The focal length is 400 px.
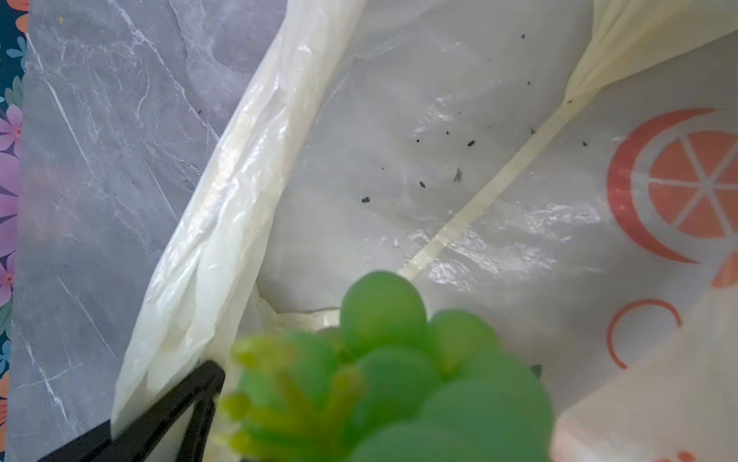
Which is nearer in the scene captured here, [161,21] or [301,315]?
[301,315]

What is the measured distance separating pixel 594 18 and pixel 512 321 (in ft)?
0.500

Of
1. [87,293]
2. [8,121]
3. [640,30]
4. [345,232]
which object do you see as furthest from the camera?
[8,121]

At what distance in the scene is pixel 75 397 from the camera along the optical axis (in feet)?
1.374

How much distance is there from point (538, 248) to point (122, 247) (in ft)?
1.167

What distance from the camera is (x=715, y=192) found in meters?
0.179

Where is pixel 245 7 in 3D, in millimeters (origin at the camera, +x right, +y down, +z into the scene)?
(-94, -161, 289)

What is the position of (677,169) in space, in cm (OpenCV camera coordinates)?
(14.3, -2.8, 18.4)

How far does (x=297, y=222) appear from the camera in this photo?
0.282 m

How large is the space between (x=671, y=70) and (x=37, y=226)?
1.884 ft

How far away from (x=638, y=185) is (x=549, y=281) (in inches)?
2.40

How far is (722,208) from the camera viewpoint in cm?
17.8

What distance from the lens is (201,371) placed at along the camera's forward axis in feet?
0.706

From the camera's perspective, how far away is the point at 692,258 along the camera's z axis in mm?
185

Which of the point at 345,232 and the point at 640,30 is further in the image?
the point at 345,232

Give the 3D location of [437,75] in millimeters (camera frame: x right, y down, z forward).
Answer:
(41, -87, 229)

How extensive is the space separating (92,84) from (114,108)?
4.4 cm

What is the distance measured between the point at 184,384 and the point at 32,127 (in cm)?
40.6

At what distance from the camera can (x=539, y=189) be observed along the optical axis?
21.2 cm

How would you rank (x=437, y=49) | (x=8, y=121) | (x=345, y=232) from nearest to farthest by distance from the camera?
(x=437, y=49)
(x=345, y=232)
(x=8, y=121)

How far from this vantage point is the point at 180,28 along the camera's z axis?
322 mm

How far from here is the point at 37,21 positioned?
1.385 feet
